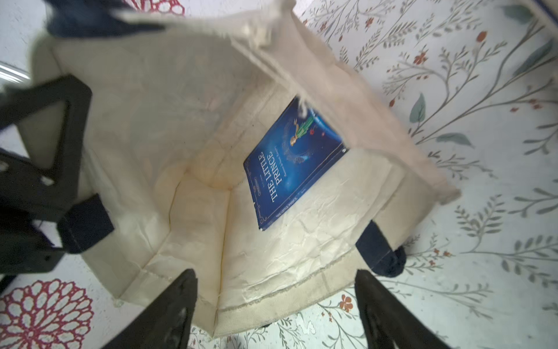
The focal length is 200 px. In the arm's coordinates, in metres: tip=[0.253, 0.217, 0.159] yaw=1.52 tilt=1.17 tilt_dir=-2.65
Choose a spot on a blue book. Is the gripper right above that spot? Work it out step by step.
Blue book: at (294, 163)
Spot straight below the gripper: (402, 278)
Gap right in the image: about -0.096 m
Gap up in the image: about 0.137 m
Image right, in the arm's axes = (cos(yaw), sin(yaw)) = (cos(1.52), sin(1.52)) = (0.051, 0.999)
Image up, in the arm's axes = (-sin(yaw), cos(yaw)) = (-0.999, 0.051)
Move = gap right * image right + gap up * image up = -0.096 * (0.051, 0.999) + 0.137 * (-0.999, 0.051) = (-0.142, -0.089) m
New position = tip + move = (0.253, 0.217) + (-0.142, -0.089) = (0.111, 0.128) m
Length of the move = sqrt((-0.142)^2 + (-0.089)^2) = 0.168 m
Lined up (within 0.02 m)? 0.168 >= 0.02, so no
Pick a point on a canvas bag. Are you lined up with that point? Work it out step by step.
Canvas bag: at (144, 120)
Spot straight below the gripper: (402, 278)
Gap right in the image: about -0.135 m
Gap up in the image: about 0.137 m
Image right, in the arm's axes = (cos(yaw), sin(yaw)) = (cos(1.52), sin(1.52)) = (0.051, 0.999)
Image up, in the arm's axes = (-sin(yaw), cos(yaw)) = (-0.999, 0.051)
Move = gap right * image right + gap up * image up = -0.135 * (0.051, 0.999) + 0.137 * (-0.999, 0.051) = (-0.144, -0.128) m
New position = tip + move = (0.253, 0.217) + (-0.144, -0.128) = (0.109, 0.089) m
Length of the move = sqrt((-0.144)^2 + (-0.128)^2) = 0.193 m
Lined up (within 0.02 m)? 0.193 >= 0.02, so no
